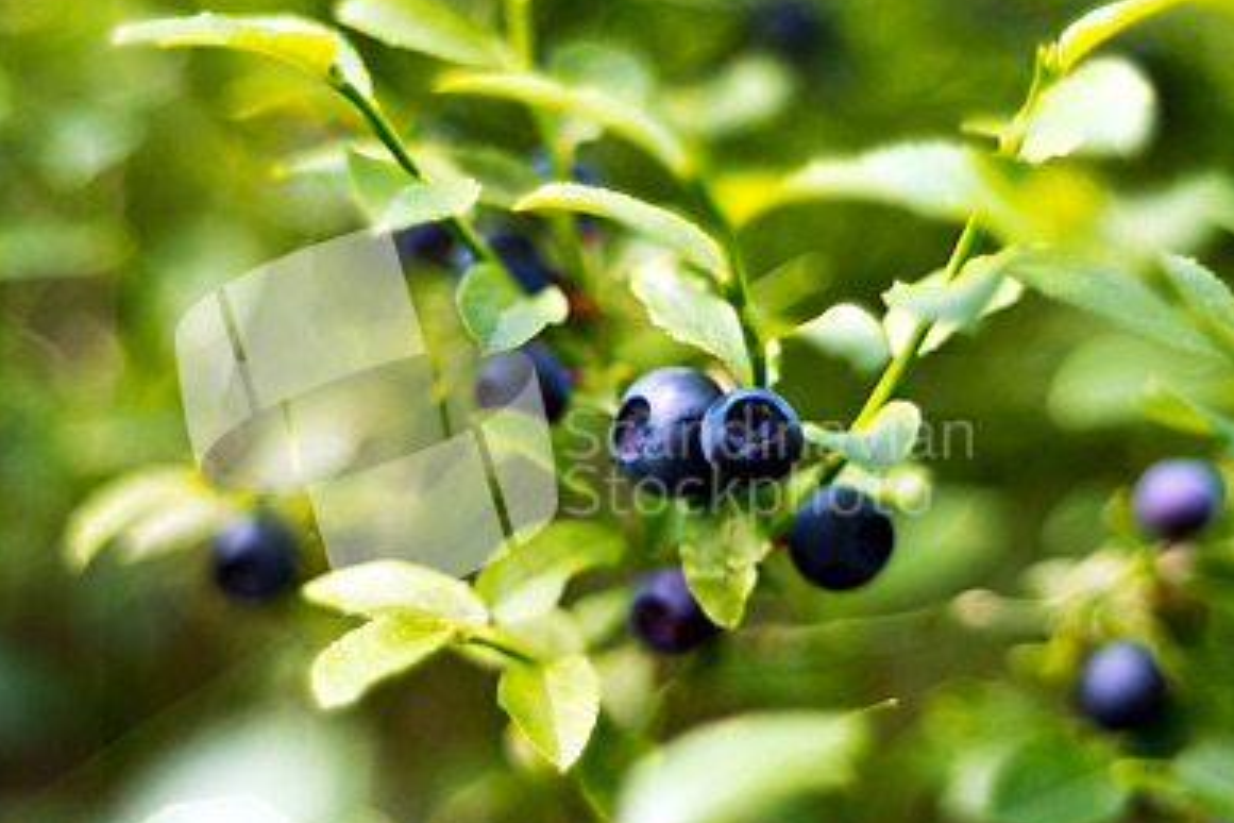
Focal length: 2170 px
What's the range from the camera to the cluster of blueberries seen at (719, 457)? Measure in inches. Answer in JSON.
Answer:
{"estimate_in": 5.4}
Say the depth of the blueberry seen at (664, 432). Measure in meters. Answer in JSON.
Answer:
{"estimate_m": 0.140}
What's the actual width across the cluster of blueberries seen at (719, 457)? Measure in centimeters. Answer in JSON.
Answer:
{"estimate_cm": 1.8}
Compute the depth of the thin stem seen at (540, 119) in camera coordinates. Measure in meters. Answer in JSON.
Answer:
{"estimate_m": 0.170}
